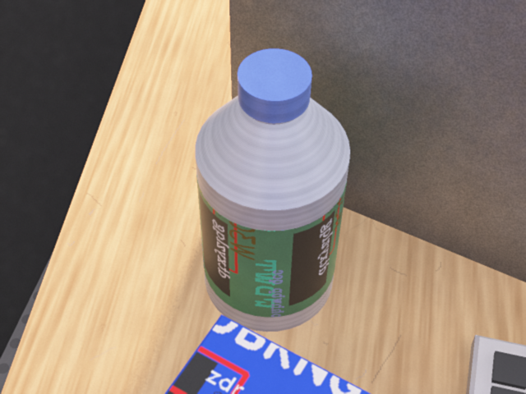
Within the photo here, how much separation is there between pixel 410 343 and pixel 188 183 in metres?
0.158

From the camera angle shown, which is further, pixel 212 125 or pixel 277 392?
pixel 212 125

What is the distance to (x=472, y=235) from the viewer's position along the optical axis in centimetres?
46.6

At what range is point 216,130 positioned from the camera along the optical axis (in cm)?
37.9

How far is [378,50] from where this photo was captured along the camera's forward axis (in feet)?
1.325

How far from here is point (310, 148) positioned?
1.210 feet

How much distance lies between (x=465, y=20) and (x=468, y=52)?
0.055 ft

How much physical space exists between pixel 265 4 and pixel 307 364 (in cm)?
22.4

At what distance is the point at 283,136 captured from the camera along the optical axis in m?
0.362

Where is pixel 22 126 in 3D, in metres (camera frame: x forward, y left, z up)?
(1.085, 0.296, 0.086)

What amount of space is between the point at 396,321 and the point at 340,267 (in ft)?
0.141

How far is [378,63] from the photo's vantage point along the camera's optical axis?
0.410 metres

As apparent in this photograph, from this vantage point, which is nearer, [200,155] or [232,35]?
[200,155]

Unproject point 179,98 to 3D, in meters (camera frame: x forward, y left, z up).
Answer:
(0.554, 0.052, 0.062)

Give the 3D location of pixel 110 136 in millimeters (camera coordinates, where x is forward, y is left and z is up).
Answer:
(534, 92, 37)

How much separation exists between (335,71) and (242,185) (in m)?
0.091

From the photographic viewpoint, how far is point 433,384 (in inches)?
17.18

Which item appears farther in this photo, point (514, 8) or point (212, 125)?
point (212, 125)

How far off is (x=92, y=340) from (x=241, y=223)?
11.9cm

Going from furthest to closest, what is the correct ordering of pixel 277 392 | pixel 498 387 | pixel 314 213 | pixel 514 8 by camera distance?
pixel 498 387
pixel 314 213
pixel 514 8
pixel 277 392

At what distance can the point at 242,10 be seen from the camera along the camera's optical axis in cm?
42.8

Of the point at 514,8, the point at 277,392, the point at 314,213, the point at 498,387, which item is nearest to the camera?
the point at 277,392

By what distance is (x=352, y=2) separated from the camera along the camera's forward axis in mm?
391
